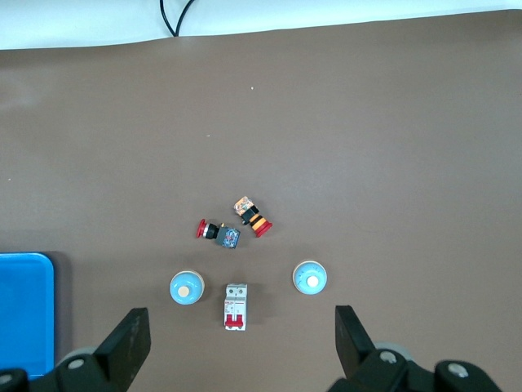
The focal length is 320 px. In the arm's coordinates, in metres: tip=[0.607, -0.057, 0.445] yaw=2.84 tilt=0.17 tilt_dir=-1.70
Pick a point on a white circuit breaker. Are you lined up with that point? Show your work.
White circuit breaker: pixel (236, 290)
Where the gripper would land: (262, 240)
Error right in the image ≈ -0.047 m
Error up in the image ≈ -0.085 m
Image right, in the arm's axes = (cos(yaw), sin(yaw)) = (cos(2.84), sin(2.84)) = (-0.955, 0.297)
Image up, in the arm's axes = (-sin(yaw), cos(yaw)) = (-0.297, -0.955)
Move = error right × image right + error up × image up = -0.047 × (-0.955, 0.297) + (-0.085) × (-0.297, -0.955) = (0.070, 0.067) m
Target = tip + move = (0.607, -0.057) + (0.070, 0.067) = (0.677, 0.010) m
Distance to move = √(0.070² + 0.067²) = 0.097 m
Lined up (within 0.02 m)? 0.097 ≥ 0.02, so no
